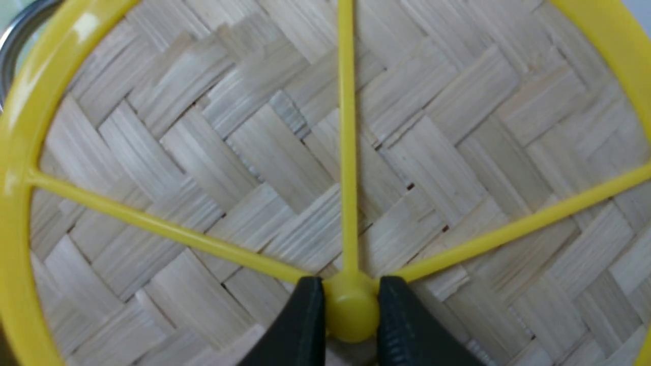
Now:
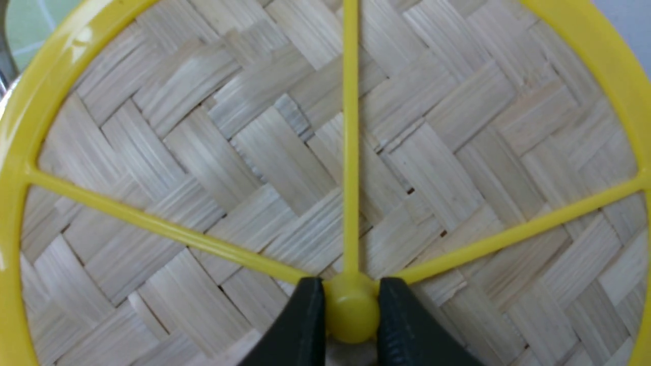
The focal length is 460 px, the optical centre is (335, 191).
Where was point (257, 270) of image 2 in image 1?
moved
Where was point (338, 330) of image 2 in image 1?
on the gripper
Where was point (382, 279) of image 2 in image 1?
on the gripper
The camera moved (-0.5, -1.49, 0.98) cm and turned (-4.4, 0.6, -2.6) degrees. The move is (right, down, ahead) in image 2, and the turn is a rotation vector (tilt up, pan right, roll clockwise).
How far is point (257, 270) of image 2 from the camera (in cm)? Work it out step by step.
Match in image 1: it moved, so can't triangulate
Estimated depth ≈ 11.5 cm
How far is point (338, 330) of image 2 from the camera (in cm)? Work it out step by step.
Match in image 1: it moves with the camera, so can't triangulate
Estimated depth ≈ 10.4 cm
